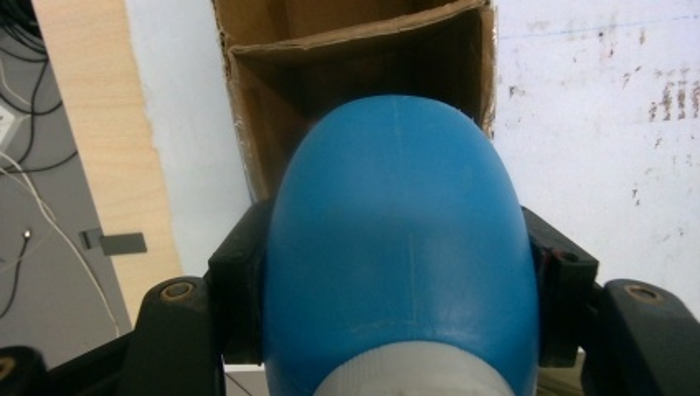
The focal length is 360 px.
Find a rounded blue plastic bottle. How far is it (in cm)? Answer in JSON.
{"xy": [400, 259], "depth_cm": 6.7}
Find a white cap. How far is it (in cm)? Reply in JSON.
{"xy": [416, 367], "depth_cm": 5.5}
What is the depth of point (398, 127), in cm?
8.4
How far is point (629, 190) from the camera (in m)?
0.31
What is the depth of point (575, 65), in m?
0.29
